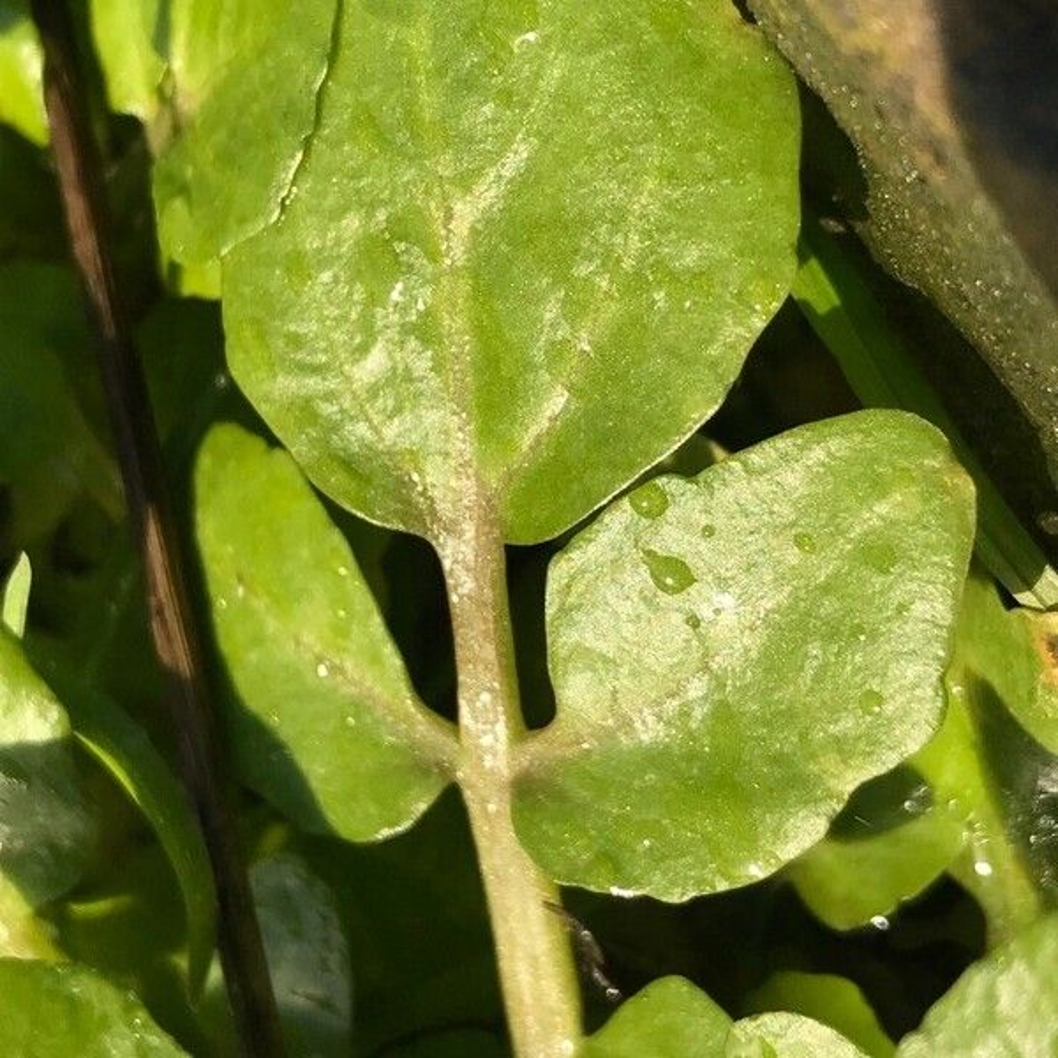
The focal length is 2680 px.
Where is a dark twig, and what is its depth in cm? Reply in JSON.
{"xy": [588, 953], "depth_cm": 9.1}
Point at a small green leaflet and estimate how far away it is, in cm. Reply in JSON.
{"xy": [743, 655], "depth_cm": 8.3}
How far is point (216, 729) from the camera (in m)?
0.091
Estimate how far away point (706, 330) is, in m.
0.084
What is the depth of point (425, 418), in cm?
8.6
